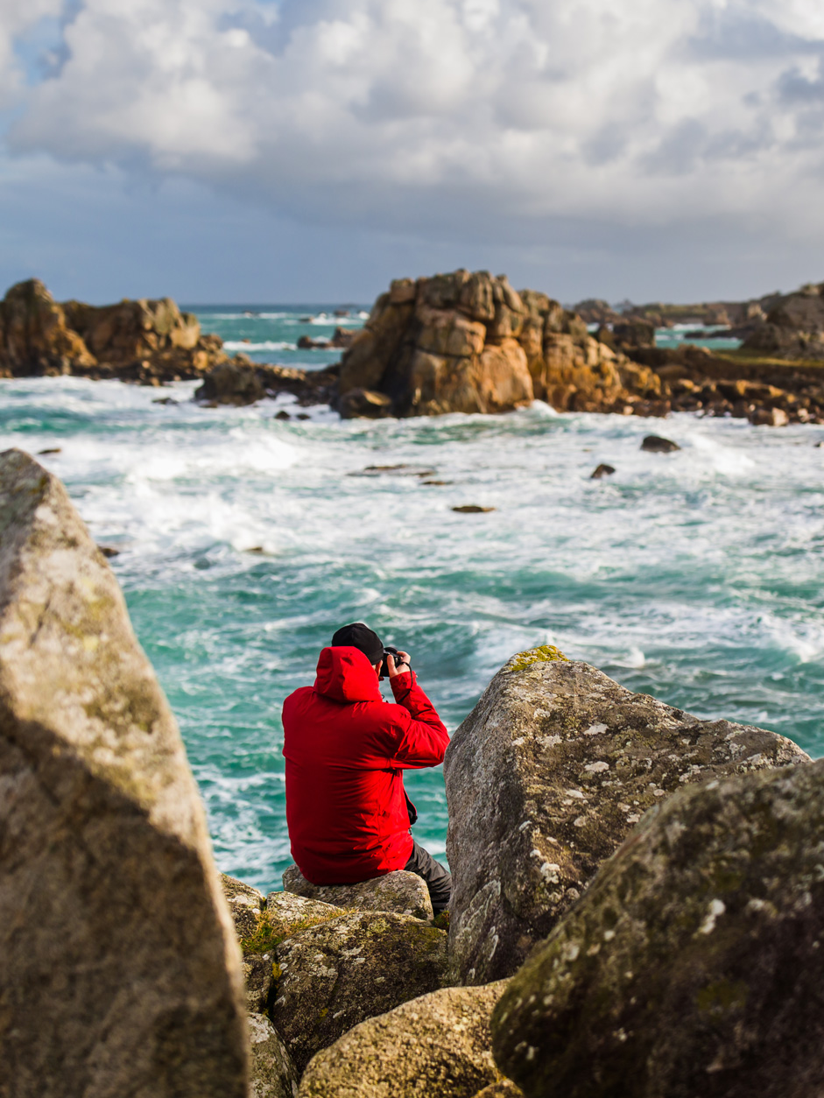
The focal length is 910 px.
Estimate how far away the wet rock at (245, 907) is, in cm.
411.3
